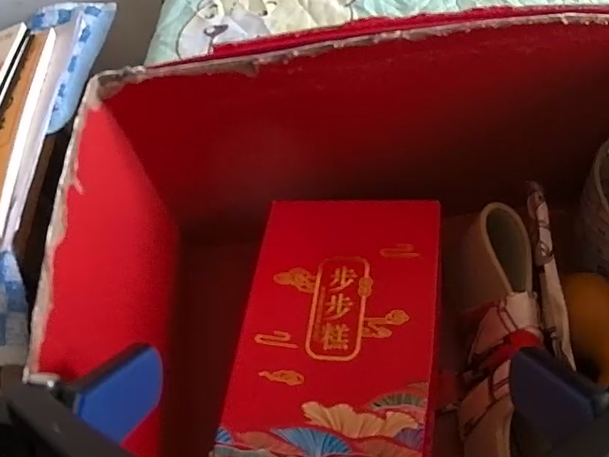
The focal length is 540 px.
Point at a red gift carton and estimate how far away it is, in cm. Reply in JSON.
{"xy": [329, 403], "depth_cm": 19.7}
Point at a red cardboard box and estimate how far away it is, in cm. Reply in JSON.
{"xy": [447, 109], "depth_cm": 22.2}
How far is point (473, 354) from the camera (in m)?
0.219
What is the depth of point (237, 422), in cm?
19.4
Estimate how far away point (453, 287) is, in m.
0.240
